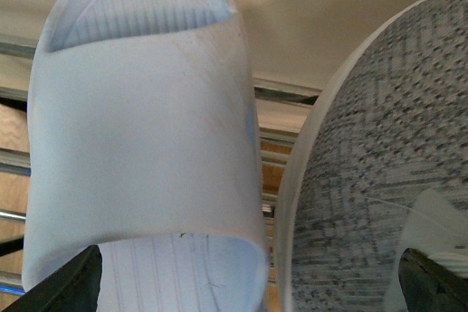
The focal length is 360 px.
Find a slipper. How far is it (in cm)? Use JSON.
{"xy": [145, 128], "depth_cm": 12.0}
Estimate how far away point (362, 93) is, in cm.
12.2
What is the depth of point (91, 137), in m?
0.122
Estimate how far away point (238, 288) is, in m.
0.149
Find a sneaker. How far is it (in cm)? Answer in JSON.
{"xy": [376, 191], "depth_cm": 10.9}
